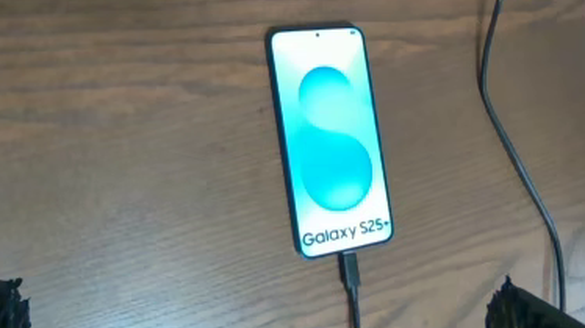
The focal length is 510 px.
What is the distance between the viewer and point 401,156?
0.391 m

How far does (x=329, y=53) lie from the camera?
36.1cm

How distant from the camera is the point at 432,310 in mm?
395

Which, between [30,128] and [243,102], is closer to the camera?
[30,128]

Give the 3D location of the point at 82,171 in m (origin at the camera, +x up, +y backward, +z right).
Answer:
(-0.004, -0.297, -0.126)

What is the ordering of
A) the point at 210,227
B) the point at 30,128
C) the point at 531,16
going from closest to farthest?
the point at 30,128 < the point at 210,227 < the point at 531,16

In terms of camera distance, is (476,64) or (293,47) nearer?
(293,47)

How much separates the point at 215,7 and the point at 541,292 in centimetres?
35.1

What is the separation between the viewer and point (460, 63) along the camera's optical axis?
420 millimetres

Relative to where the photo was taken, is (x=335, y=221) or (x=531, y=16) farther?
(x=531, y=16)

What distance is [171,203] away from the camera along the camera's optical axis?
318 millimetres

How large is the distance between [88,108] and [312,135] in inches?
5.80

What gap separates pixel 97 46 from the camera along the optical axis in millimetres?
304

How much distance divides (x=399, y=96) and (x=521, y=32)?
0.478ft

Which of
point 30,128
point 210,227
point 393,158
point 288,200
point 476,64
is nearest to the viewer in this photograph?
point 30,128

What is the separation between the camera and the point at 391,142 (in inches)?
15.29

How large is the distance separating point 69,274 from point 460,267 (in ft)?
0.934

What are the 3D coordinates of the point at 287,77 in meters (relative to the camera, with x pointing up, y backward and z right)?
(0.060, -0.347, -0.004)

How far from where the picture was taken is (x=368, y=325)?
1.218ft

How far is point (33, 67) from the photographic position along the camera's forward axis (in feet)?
0.945

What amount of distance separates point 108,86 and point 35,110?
45 mm

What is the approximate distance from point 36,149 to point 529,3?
0.420 metres

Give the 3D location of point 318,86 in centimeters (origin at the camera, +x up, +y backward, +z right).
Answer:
(5.5, -35.6, 1.8)
